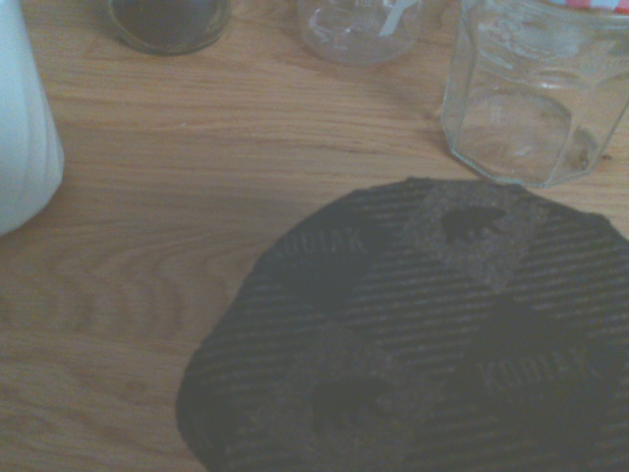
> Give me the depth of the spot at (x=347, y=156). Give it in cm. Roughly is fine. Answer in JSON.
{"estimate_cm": 26}
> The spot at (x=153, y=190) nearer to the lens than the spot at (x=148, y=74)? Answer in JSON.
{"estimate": true}
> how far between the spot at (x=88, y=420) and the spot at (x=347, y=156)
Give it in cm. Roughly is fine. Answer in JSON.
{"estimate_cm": 14}
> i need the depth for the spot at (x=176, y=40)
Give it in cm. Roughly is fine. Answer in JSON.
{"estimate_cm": 30}
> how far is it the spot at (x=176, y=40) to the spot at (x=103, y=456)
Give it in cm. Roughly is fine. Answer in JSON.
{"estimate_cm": 20}
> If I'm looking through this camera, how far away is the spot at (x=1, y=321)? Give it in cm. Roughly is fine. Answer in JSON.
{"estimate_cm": 21}
